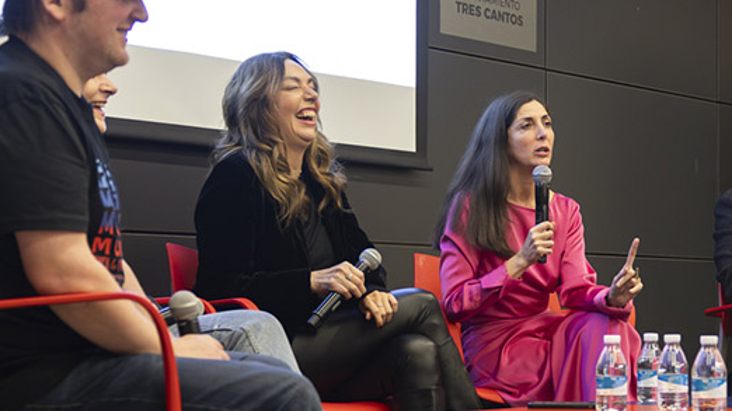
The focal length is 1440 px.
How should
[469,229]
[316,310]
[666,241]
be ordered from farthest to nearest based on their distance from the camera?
[666,241]
[469,229]
[316,310]

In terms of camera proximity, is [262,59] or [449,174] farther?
[449,174]

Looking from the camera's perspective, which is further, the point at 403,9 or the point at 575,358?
the point at 403,9

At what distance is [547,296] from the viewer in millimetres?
3922

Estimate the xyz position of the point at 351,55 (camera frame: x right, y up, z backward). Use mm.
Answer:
(-42, 458, -4467)

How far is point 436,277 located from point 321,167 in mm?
578

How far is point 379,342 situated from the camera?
3.35 metres

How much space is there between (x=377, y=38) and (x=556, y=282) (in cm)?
107

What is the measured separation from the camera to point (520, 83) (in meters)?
5.10

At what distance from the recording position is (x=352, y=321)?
3327 mm

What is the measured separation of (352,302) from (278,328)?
1.47 feet

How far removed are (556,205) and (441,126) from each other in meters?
0.82

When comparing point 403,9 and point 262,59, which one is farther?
point 403,9

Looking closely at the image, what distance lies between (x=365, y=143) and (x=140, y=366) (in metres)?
2.34

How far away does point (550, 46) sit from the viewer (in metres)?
5.22

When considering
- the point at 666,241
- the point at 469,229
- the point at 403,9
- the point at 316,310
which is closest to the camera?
the point at 316,310

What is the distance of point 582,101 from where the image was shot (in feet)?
17.5

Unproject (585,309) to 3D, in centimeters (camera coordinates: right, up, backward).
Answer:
(59, -28, -387)

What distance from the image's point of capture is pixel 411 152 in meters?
4.67

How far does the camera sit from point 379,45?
4.56 m

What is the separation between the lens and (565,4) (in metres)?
5.28

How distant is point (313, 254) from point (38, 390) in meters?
1.32

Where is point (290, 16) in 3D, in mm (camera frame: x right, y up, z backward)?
(-215, 553, -4301)
